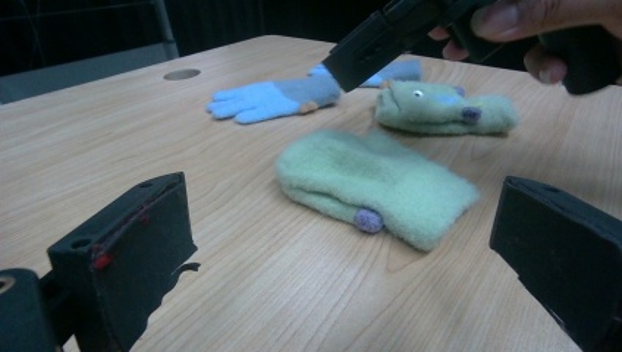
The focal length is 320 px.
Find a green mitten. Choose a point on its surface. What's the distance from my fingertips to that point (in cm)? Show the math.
Where the fingertips would meet: at (338, 197), depth ≈ 11.4 cm
Green mitten: at (374, 182), depth ≈ 18.7 cm
Forward = object depth - fingertip depth = 18.7 - 11.4 = 7.3 cm
Right of the fingertips ≈ 2.8 cm
Down from the fingertips ≈ -0.4 cm
Straight-line distance = √(forward² + right² + down²) = √(7.3² + 2.8² + (-0.4)²) = 7.8 cm
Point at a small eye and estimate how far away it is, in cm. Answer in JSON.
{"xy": [418, 94], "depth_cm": 28.5}
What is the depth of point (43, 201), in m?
0.217
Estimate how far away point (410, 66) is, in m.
0.369
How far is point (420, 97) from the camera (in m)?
0.279
